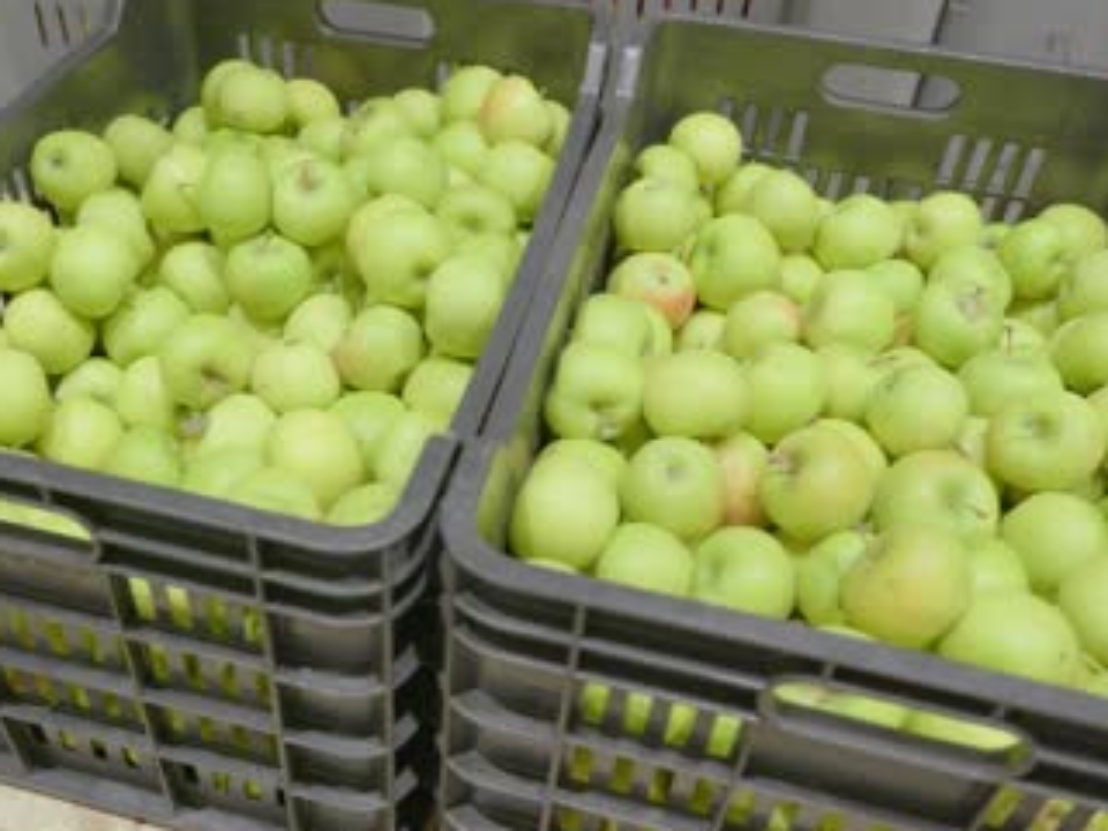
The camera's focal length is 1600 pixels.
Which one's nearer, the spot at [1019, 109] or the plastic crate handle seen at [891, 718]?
The plastic crate handle seen at [891, 718]
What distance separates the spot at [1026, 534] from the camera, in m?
About 0.816 meters
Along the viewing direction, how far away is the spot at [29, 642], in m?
About 0.795 meters
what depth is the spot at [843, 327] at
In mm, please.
About 926 millimeters
